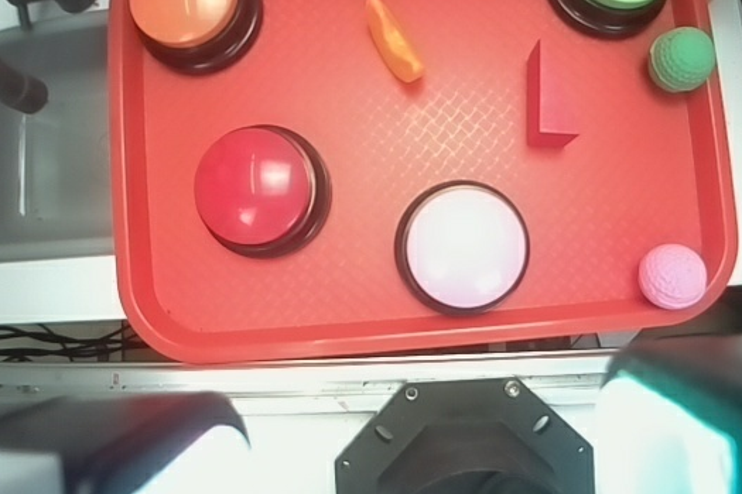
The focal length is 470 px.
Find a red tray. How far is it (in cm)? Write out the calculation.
Position in the image: (640, 182)
Edges: (113, 144), (721, 109)
Span in the image = √((721 - 113)² + (144 - 109)²) = 609 px
True span ≈ 39.8 cm
Distance = focal length × true span / span in the image = 470 × 39.8 / 609 = 30.7 cm
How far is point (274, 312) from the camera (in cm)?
30.2
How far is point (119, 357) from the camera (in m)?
0.31
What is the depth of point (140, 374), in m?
0.30
